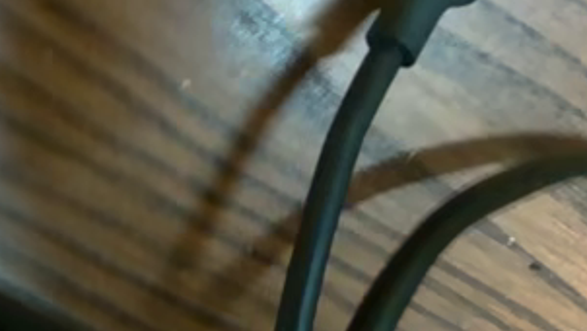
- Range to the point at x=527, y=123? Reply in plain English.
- The point at x=527, y=123 appears at a camera distance of 9.8 centimeters.
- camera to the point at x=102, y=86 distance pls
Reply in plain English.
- The estimated depth of the point at x=102, y=86 from the camera is 8.3 centimeters.
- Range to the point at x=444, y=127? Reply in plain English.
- The camera is separated from the point at x=444, y=127 by 9.5 centimeters.
